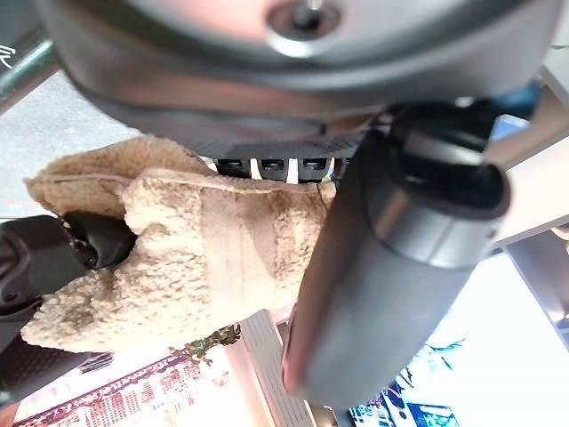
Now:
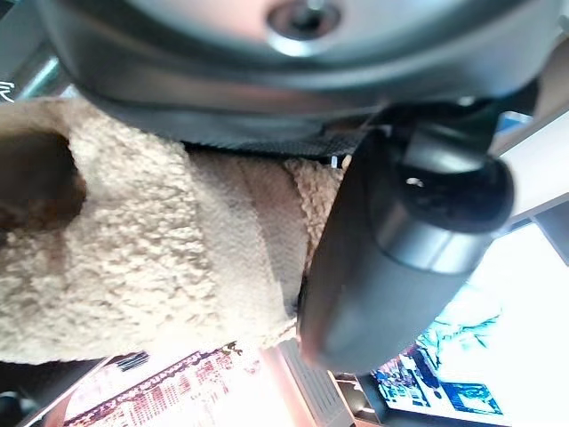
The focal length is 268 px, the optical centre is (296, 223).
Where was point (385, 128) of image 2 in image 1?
on the gripper
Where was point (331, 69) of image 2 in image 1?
on the gripper
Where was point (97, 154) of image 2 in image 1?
moved
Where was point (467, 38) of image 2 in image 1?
on the gripper
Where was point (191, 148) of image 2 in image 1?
moved
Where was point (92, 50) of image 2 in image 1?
on the gripper
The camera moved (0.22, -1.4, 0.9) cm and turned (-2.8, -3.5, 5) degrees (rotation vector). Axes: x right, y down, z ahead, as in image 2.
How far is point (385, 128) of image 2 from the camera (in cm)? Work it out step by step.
Match in image 1: it moves with the camera, so can't triangulate
Estimated depth ≈ 5.7 cm
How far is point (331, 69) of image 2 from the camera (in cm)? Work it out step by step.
Match in image 1: it moves with the camera, so can't triangulate
Estimated depth ≈ 4.7 cm
